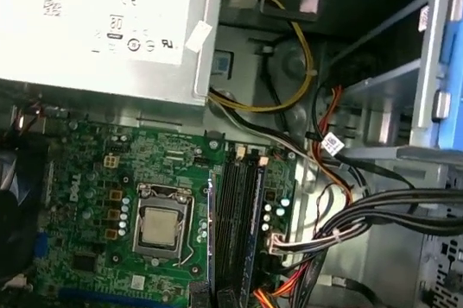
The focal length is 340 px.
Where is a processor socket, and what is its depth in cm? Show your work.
Position in the image: (164, 208)
Edges: (157, 257), (167, 186)
Size in pixels = √((167 − 157)² + (257 − 186)²) = 72 px
Actual size ≈ 6.6 cm
Distance from the camera = focal length × actual size / size in pixels = 340 × 6.6 / 72 = 31.2 cm
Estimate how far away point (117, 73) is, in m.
0.176
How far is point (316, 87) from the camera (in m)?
0.322
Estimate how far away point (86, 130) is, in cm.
31.9
